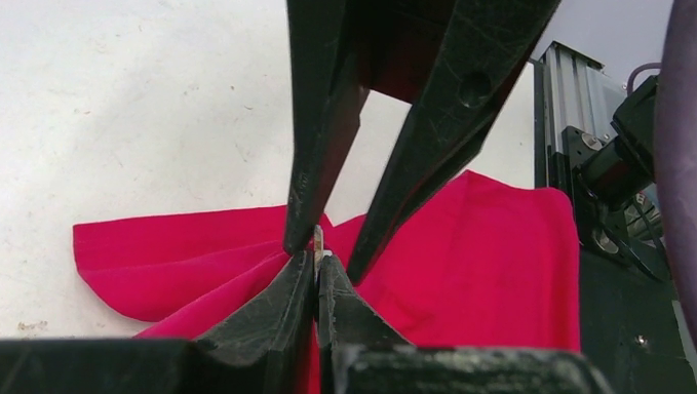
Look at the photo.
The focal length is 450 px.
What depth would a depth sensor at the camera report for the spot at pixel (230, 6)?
Close to 51.1 centimeters.
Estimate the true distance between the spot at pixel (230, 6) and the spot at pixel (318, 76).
It's about 44.1 centimeters.
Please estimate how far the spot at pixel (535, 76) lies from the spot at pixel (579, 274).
roughly 33.2 centimeters
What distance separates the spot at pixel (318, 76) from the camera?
The spot at pixel (318, 76) sits about 13.1 centimeters away.
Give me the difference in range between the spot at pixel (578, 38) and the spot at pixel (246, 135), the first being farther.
30.0 centimeters, approximately.
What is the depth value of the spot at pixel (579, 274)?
I'd estimate 43.5 centimeters.
